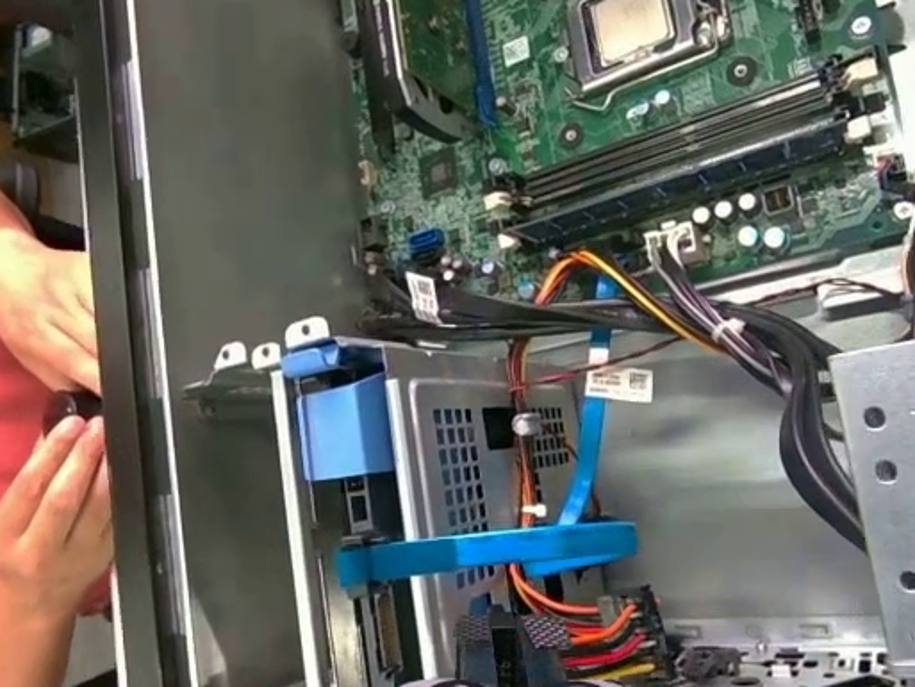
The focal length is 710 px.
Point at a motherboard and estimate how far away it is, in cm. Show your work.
Position in the image: (621, 97)
Edge pixels: (358, 125), (884, 78)
Size in pixels = sqrt((884 - 358)^2 + (125 - 78)^2) = 528 px
True size: about 25.4 cm
Depth = focal length * true size / size in pixels = 710 * 25.4 / 528 = 34.2 cm
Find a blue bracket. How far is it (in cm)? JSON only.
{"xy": [591, 543], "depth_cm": 17.5}
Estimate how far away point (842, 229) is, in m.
0.27
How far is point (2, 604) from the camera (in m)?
0.52
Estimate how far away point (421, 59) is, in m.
0.30
